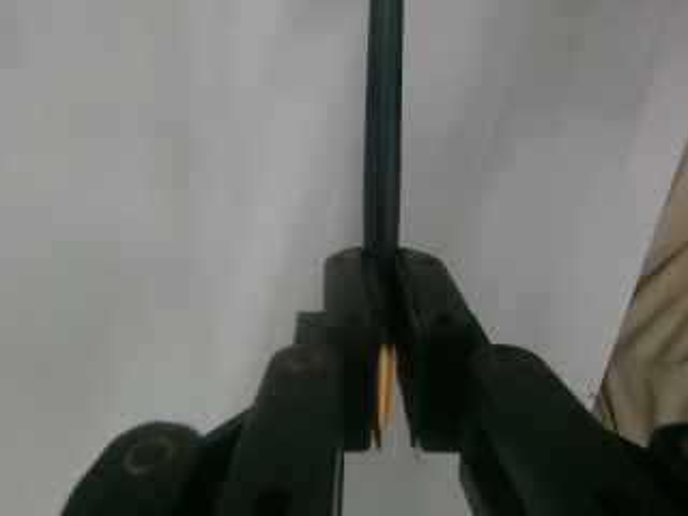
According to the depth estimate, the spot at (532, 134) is 187mm from the camera.
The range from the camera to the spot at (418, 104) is 176mm.
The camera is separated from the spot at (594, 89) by 192mm.
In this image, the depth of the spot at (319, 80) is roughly 168mm.
